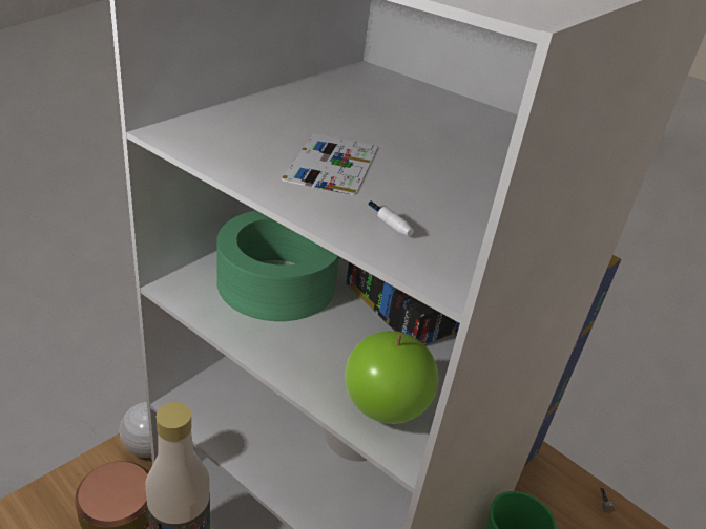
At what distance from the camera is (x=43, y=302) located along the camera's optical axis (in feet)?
6.362

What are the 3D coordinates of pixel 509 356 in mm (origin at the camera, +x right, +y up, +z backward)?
(109, -64, -464)

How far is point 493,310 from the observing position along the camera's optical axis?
1.248ft

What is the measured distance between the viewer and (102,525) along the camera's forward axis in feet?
2.242

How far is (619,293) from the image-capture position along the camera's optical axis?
2.345 meters

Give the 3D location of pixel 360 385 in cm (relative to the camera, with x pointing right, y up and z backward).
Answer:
(0.5, -8.5, -45.8)

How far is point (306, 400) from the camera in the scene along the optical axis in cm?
49.6

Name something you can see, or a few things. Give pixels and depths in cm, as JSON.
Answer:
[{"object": "bottle", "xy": [177, 475], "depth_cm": 58.4}, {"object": "can", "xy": [113, 496], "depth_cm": 70.9}, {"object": "card", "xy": [331, 164], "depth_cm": 48.7}]

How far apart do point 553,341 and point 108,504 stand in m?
0.495

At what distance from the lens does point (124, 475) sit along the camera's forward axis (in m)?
0.732

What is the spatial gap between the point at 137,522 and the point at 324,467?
0.234 meters

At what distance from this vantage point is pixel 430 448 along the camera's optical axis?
1.364ft

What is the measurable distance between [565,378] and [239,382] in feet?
1.255

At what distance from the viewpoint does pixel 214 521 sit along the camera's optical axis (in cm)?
73.4

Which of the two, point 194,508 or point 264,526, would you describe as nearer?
point 194,508

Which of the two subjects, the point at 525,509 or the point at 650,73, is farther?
the point at 525,509

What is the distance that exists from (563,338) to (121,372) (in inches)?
56.11

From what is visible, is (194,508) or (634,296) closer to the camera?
(194,508)
